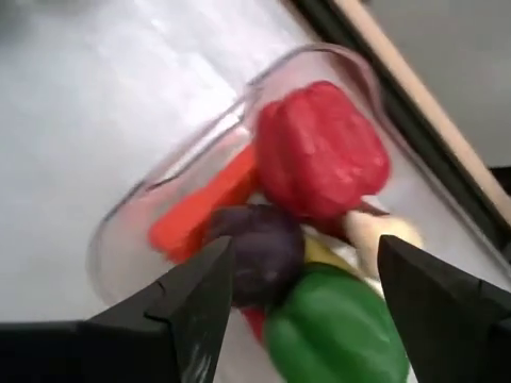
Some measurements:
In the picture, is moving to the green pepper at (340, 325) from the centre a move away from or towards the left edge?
away from

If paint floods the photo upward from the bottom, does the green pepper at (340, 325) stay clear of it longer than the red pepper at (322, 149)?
no

